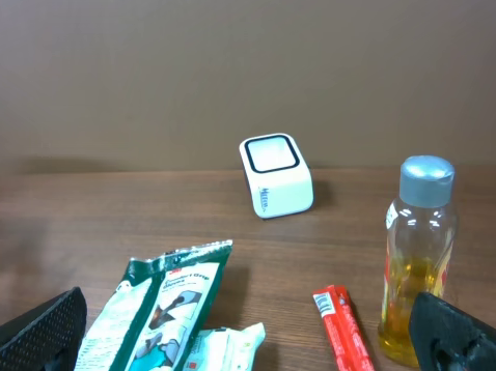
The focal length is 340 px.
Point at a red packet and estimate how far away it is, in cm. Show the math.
Position in the image: (330, 297)
Endpoints: (328, 336), (357, 326)
Span in the image = √((357 − 328)² + (336 − 326)²) = 31 px
Physical span ≈ 2.7 cm
Distance = focal length × physical span ÷ span in the image = 340 × 2.7 ÷ 31 = 29.6 cm
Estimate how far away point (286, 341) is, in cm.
29.9
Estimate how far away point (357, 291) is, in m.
0.340
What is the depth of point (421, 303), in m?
0.089
